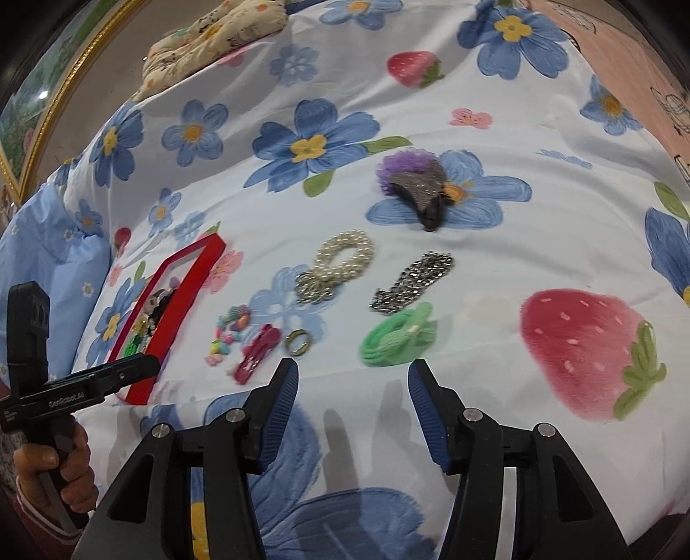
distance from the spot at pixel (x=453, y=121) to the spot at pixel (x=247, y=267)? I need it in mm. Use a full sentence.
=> The spot at pixel (x=453, y=121) and the spot at pixel (x=247, y=267) sit about 416 millimetres from each other.
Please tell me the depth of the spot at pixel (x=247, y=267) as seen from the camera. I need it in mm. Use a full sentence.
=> In this image, the depth of the spot at pixel (x=247, y=267) is roughly 313 millimetres.
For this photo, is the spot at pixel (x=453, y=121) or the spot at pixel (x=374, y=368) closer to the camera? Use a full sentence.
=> Checking the spot at pixel (x=453, y=121) against the spot at pixel (x=374, y=368), the one with less depth is the spot at pixel (x=374, y=368).
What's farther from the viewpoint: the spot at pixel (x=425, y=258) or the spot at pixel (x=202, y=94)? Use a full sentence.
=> Seen from the camera, of the spot at pixel (x=425, y=258) and the spot at pixel (x=202, y=94) the further one is the spot at pixel (x=202, y=94).
